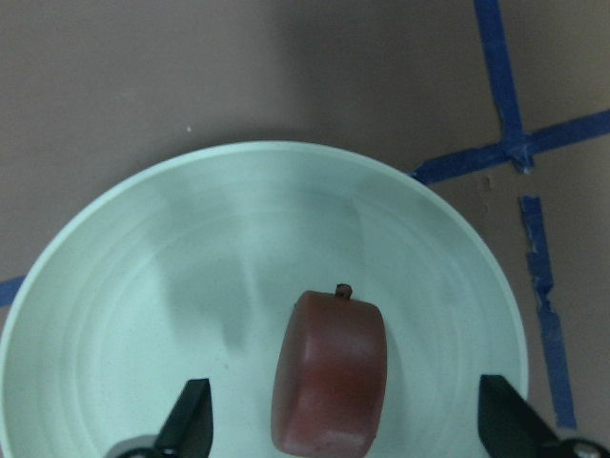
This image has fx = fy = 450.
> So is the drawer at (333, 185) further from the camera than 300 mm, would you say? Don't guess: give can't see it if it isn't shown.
can't see it
